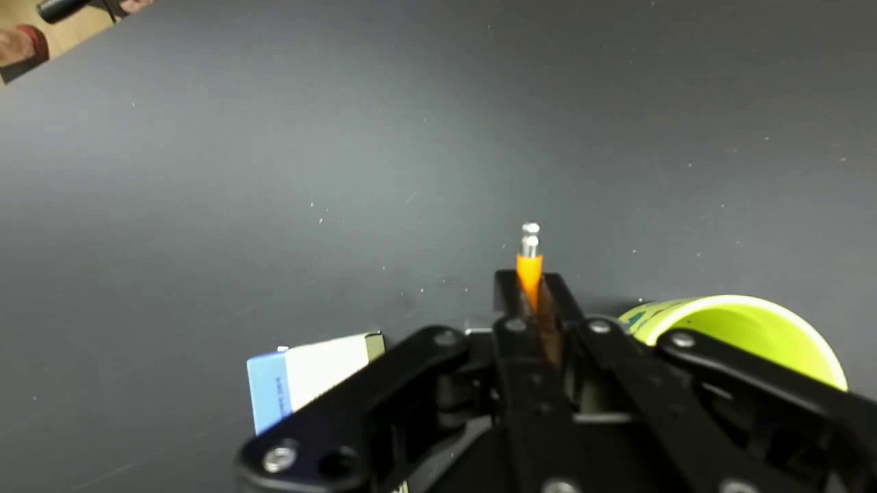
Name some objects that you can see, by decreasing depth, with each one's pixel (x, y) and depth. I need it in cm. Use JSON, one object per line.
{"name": "blue and white box", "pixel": [283, 381], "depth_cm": 28.8}
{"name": "yellow-green cup", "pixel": [768, 330], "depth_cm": 22.9}

